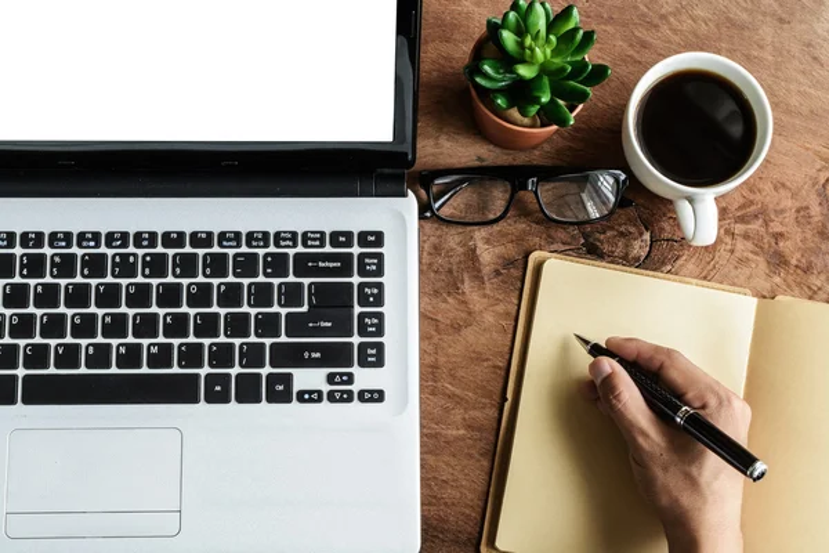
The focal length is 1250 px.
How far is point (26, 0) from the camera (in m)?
0.715
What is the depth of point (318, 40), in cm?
73.3
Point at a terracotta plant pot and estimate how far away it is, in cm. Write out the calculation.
Pixel: (502, 126)
Endpoints: (469, 60), (529, 148)
Size in the image = √((529 - 469)² + (148 - 60)²) = 107 px
Real size ≈ 6.7 cm
Distance = focal length · real size / size in the image = 1250 · 6.7 / 107 = 78.3 cm
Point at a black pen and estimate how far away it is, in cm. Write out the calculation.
Pixel: (684, 415)
Endpoints: (574, 335), (763, 476)
Size in the image = √((763 - 574)² + (476 - 335)²) = 236 px
Real size ≈ 14.2 cm
Distance = focal length · real size / size in the image = 1250 · 14.2 / 236 = 75.2 cm
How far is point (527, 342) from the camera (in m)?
0.808
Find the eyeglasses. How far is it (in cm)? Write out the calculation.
Pixel: (506, 183)
Endpoints: (426, 191), (627, 199)
Size in the image = √((627 - 426)² + (199 - 191)²) = 201 px
Real size ≈ 13.1 cm
Distance = focal length · real size / size in the image = 1250 · 13.1 / 201 = 81.5 cm
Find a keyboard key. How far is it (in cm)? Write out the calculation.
Pixel: (111, 389)
Endpoints: (22, 390), (199, 389)
Size in the image = √((199 - 22)² + (390 - 389)²) = 177 px
Real size ≈ 10.6 cm
Distance = focal length · real size / size in the image = 1250 · 10.6 / 177 = 74.9 cm
